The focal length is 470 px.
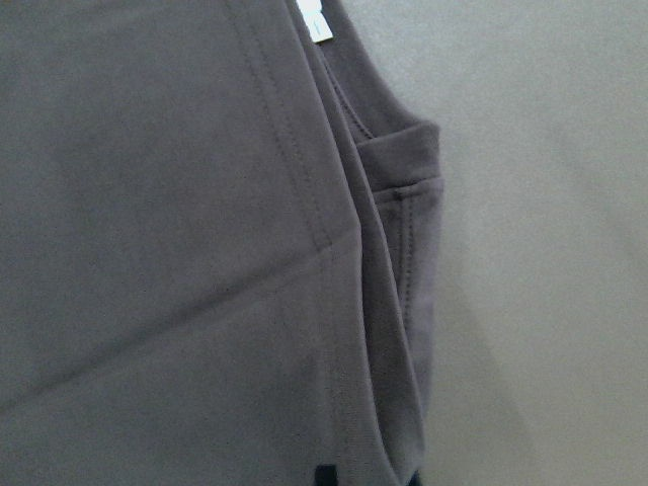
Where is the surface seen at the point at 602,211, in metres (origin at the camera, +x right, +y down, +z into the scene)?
(0.090, -0.010, 0.151)

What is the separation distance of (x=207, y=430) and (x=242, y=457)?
0.047 ft

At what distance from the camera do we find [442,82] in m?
0.16

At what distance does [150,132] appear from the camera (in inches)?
6.53

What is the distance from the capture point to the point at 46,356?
0.524 feet

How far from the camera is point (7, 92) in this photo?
17.2 cm

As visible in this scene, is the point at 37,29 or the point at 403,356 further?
the point at 37,29

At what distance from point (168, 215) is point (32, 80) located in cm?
7.4

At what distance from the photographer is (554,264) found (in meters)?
0.15

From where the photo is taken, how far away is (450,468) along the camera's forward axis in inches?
5.75

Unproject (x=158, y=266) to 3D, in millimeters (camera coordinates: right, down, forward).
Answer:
(-57, 9, 160)

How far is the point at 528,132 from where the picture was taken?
0.513 ft

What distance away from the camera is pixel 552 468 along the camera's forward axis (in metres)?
0.14

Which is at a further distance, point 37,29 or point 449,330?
point 37,29

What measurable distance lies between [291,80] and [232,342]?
0.302 ft

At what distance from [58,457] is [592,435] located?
172mm

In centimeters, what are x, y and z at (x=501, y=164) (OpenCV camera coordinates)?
(5.9, -2.6, 15.6)

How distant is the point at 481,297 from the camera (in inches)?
5.97

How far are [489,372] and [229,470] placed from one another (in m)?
0.09

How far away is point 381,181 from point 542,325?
0.227 ft

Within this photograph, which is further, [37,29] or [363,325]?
[37,29]
